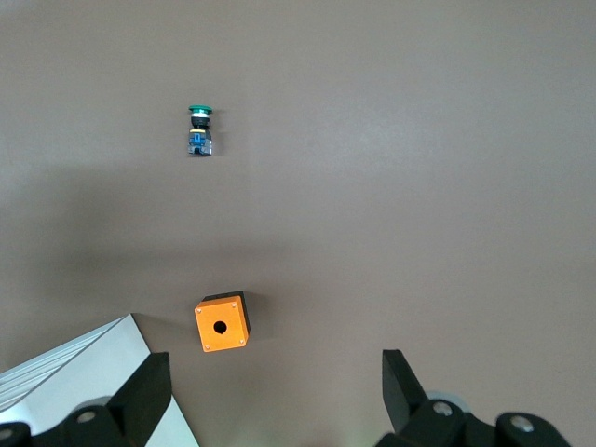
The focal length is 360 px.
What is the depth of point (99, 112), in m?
0.613
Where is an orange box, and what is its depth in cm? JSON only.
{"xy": [222, 317], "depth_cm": 59.0}
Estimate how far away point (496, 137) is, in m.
0.613
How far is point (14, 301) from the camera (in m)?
0.652
